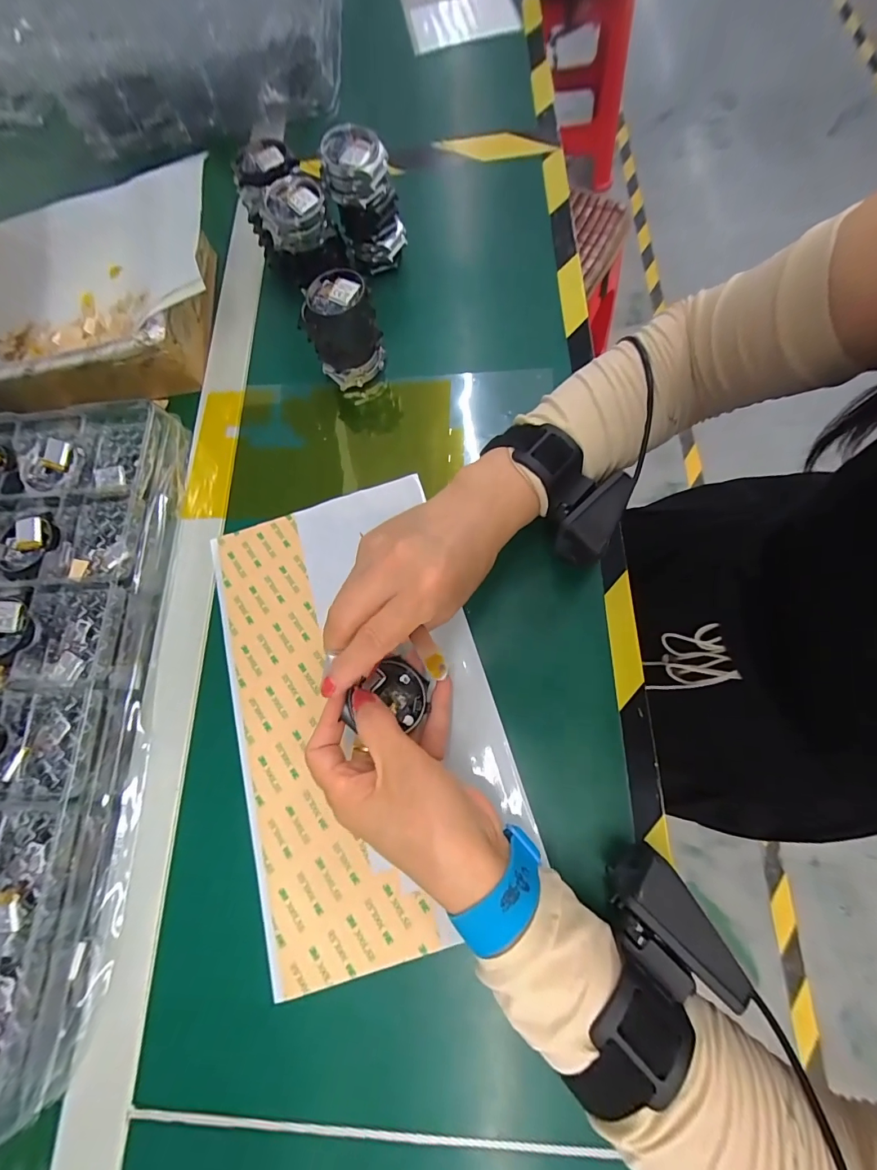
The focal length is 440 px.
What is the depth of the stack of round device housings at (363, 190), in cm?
37.0
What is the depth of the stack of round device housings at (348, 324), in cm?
34.8
